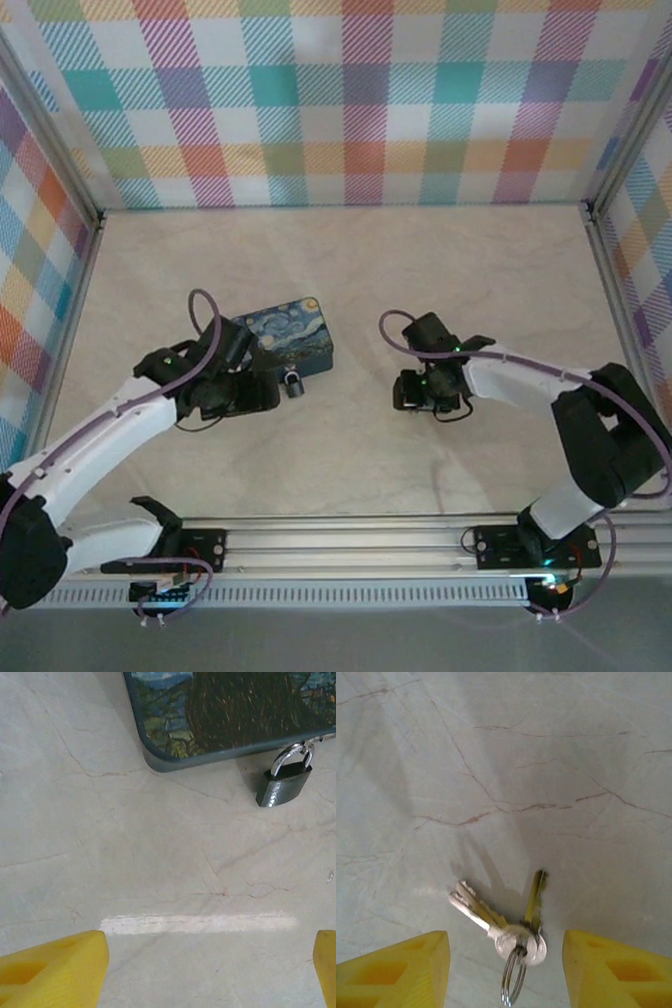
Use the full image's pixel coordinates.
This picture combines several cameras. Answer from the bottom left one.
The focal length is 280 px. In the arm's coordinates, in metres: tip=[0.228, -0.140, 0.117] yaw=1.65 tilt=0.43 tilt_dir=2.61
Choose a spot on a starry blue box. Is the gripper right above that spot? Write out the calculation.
Starry blue box: at (233, 714)
Spot straight below the gripper: (172, 877)
Offset right in the image ~ 0.017 m
Offset up in the image ~ 0.084 m
Image right, in the arm's axes = (cos(yaw), sin(yaw)) = (cos(1.65), sin(1.65)) = (-0.079, 0.997)
Image up, in the arm's axes = (-sin(yaw), cos(yaw)) = (-0.997, -0.079)
Move = offset right * image right + offset up * image up = 0.017 * (-0.079, 0.997) + 0.084 * (-0.997, -0.079) = (-0.085, 0.010) m
Goal = tip + move = (0.228, -0.140) + (-0.085, 0.010) = (0.143, -0.130) m
Length of the move = sqrt((-0.085)**2 + 0.010**2) = 0.086 m
Lined up (within 0.02 m)? 0.086 >= 0.02, so no
